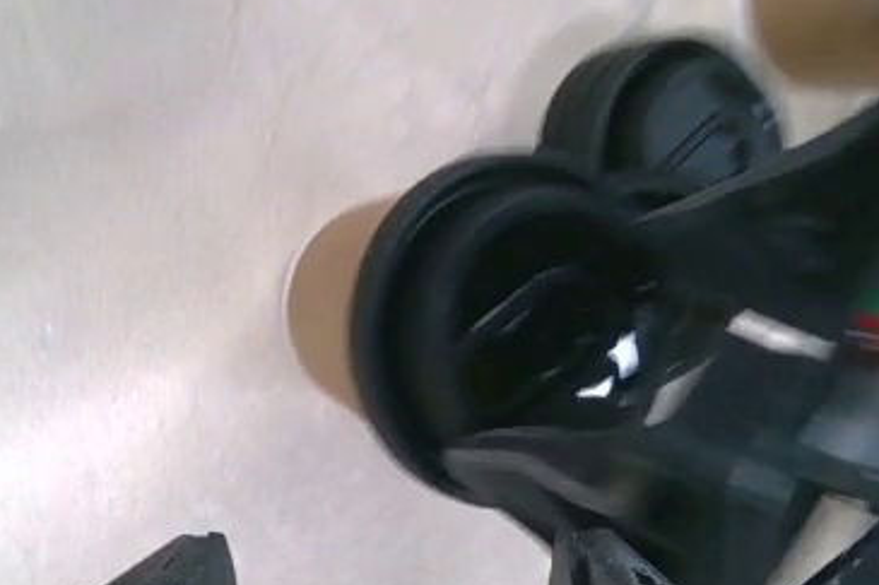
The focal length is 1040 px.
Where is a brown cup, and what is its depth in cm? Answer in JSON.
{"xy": [319, 355], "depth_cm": 31.5}
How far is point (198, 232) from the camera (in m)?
0.306
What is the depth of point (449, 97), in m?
0.343
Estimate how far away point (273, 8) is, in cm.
30.9
